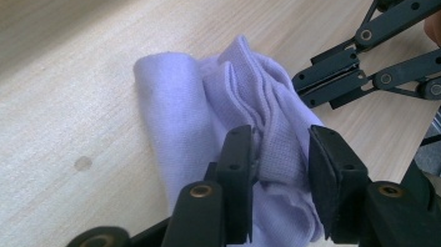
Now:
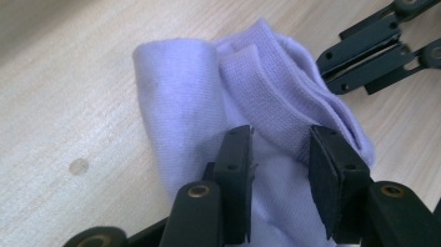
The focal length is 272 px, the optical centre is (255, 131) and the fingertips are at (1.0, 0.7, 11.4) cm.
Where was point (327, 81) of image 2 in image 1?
[300, 96]
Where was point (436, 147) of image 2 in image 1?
[390, 155]
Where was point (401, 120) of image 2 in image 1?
[361, 131]
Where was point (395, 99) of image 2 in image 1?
[357, 113]
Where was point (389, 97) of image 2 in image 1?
[351, 112]
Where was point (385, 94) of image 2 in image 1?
[348, 109]
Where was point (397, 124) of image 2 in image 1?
[358, 134]
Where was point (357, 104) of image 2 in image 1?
[325, 116]
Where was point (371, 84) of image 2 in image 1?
[335, 100]
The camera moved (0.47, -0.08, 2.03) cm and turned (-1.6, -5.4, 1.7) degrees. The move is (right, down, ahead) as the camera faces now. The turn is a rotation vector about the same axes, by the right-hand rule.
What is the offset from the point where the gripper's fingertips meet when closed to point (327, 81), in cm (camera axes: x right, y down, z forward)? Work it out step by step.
In image 1: (300, 96)
Lens distortion: small
With the camera's turn undone = (300, 96) rotated by (1.6, 5.4, -1.7) degrees = (326, 86)
Parallax in y = 86 - 81 = 5 px, too small to triangulate
Depth by eye ≈ 12.0 cm
Right of the camera = (x - centre x) * depth / focal length = (327 - 255) * 12.0 / 272 = 3.2 cm
Down from the camera = (y - centre y) * depth / focal length = (81 - 131) * 12.0 / 272 = -2.2 cm
Offset = (right, down, depth) - fingertips = (3.2, -2.2, 12.0) - (1.0, 0.7, 11.4) = (2.2, -2.9, 0.6) cm
Is that point where the fingertips would close? no
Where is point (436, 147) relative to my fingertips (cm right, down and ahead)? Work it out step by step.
In image 1: (390, 155)
Lens distortion: small, but there's too little parallax to triangulate reliably
Depth by eye ≈ 16.1 cm
Right of the camera ≈ 10.9 cm
Down from the camera ≈ 1.0 cm
Offset = (right, down, depth) - fingertips = (10.9, 1.0, 16.1) - (1.0, 0.7, 11.4) = (9.9, 0.3, 4.7) cm
Is that point where the fingertips would close? no
